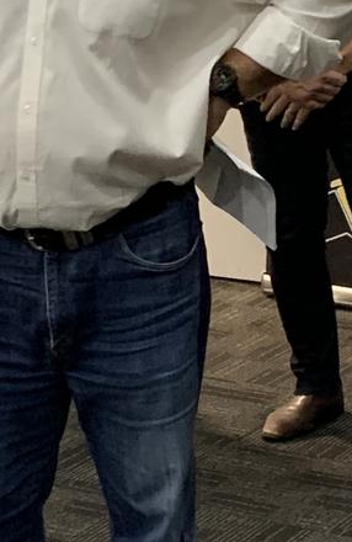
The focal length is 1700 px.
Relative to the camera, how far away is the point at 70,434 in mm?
3902

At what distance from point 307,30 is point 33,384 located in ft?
1.85

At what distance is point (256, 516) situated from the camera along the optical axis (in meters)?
3.42

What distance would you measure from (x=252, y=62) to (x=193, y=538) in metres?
0.65

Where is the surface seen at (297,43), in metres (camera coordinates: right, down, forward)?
(0.15, -0.28, 2.10)

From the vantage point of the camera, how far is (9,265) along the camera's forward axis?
2.10m

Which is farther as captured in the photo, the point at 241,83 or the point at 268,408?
the point at 268,408

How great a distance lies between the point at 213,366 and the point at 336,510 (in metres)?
1.02

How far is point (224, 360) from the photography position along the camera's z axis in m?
4.46

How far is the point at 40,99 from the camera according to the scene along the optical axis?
201 centimetres

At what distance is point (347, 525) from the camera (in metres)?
3.37

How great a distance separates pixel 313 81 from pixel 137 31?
1.28m

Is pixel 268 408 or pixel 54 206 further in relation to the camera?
pixel 268 408

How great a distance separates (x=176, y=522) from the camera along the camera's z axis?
2.19m

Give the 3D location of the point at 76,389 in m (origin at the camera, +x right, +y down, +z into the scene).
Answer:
(-0.13, 0.15, 2.18)

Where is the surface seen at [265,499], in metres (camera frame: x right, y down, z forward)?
(0.18, 0.47, 3.50)

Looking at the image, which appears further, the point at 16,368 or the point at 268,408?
the point at 268,408

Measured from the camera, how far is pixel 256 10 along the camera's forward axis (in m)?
2.16

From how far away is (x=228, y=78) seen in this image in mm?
2110

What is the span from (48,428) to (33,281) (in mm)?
233

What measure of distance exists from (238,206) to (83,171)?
0.30m
